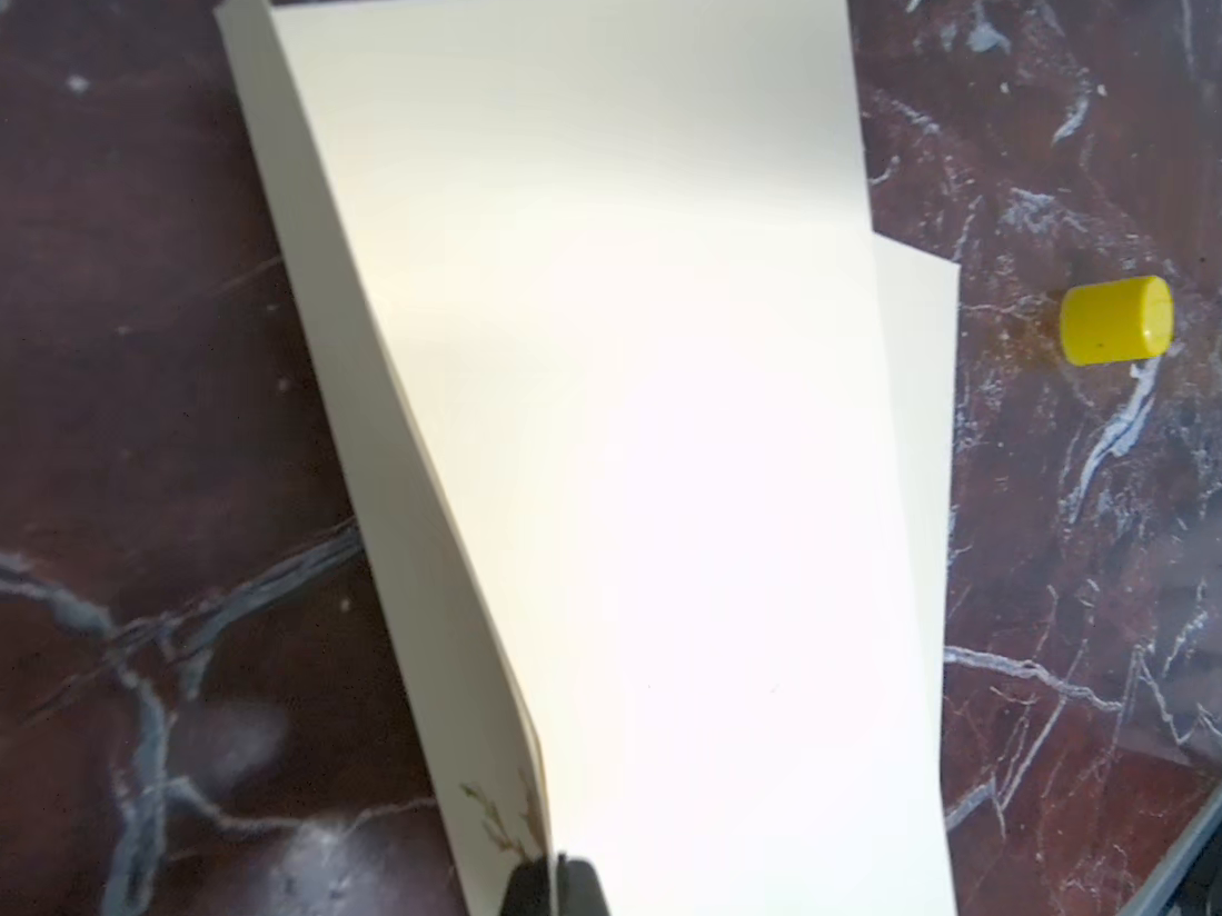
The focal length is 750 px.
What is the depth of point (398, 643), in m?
0.121
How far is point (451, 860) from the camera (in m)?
0.129
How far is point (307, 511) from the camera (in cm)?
11.5
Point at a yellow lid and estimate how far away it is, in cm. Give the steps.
Pixel: (1119, 319)
Edge pixels: (1110, 282), (1122, 362)
Apparent span = sqrt((1122 - 1110)**2 + (362 - 282)**2) = 81 px
Physical span ~ 2.5 cm
Distance = focal length * physical span / apparent span = 750 * 2.5 / 81 = 23.1 cm
